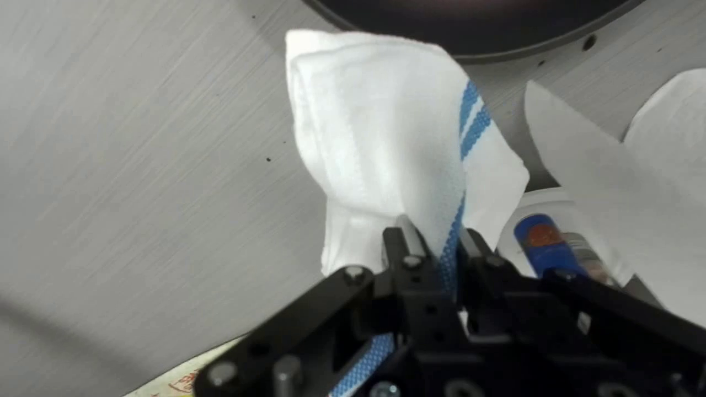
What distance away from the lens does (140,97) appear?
32.5cm

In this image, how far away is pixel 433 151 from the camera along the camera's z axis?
0.143m

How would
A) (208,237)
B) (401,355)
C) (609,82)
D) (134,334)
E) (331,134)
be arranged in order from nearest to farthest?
(401,355) < (331,134) < (609,82) < (208,237) < (134,334)

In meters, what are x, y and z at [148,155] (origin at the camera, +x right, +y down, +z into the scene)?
(-0.180, -0.039, 0.357)

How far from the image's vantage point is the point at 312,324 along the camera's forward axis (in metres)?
0.098

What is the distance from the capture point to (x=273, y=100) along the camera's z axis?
33.0 cm

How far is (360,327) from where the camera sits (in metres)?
0.119

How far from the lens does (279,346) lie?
0.091m

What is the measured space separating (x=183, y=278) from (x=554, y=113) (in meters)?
0.402

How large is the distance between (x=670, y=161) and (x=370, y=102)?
35.6cm

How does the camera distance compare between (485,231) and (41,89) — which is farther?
(41,89)

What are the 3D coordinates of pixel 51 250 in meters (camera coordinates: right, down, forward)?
(-0.314, 0.054, 0.422)

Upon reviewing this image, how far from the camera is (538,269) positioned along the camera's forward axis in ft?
1.225

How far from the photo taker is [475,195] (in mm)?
153

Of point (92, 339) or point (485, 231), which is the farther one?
point (92, 339)

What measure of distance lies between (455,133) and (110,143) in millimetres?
321

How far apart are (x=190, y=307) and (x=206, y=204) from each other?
0.542ft

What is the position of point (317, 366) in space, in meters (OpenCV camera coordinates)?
(-0.008, 0.040, 0.097)

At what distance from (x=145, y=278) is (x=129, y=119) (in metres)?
0.200

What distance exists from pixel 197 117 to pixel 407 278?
0.909 feet

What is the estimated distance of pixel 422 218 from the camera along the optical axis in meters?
0.148

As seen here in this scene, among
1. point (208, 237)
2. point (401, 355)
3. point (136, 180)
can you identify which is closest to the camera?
point (401, 355)
